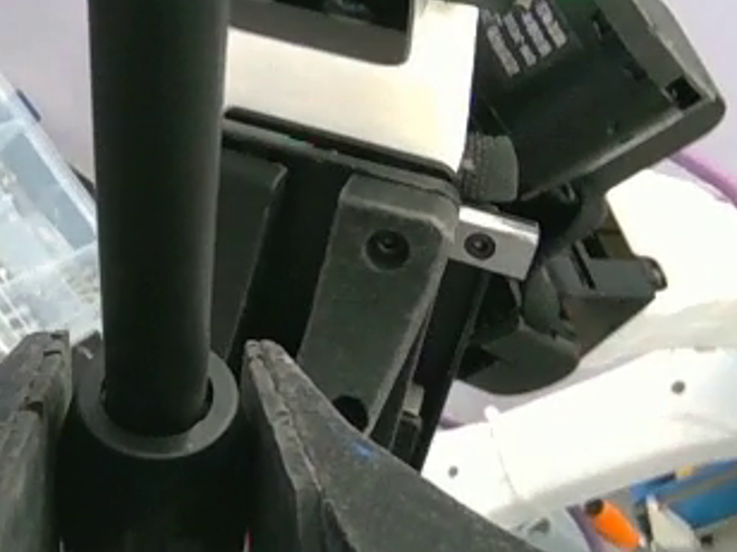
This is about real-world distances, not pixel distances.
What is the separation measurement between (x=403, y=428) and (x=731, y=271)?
0.198m

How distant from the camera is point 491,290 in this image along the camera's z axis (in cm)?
31.6

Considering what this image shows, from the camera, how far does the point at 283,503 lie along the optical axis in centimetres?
9.3

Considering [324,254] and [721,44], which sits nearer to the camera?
[324,254]

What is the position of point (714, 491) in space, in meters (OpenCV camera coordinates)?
(0.868, 0.553, 2.896)

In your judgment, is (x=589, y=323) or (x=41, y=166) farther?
(x=41, y=166)

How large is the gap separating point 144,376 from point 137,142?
0.094ft

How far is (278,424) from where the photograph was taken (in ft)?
0.355

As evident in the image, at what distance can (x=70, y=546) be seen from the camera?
0.119 meters

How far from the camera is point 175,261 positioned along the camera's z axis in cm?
9.9

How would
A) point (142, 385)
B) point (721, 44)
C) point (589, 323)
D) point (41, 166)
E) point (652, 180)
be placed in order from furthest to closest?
point (721, 44)
point (41, 166)
point (652, 180)
point (589, 323)
point (142, 385)

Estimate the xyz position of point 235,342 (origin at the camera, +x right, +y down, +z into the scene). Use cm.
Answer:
(-2.6, 1.3, 20.2)

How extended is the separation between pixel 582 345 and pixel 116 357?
255 mm

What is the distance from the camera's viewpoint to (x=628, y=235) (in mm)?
363

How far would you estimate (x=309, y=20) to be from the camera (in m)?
0.194

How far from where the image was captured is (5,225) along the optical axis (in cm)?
63.1

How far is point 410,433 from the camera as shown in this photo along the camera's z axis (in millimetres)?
233

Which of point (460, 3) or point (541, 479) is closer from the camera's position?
point (460, 3)

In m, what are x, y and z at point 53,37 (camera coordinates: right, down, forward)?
(-0.232, -0.177, 0.733)

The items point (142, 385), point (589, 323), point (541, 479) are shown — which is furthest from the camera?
point (541, 479)

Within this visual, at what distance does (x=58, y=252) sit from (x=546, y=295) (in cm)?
41.4

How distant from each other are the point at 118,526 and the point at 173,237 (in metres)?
0.038
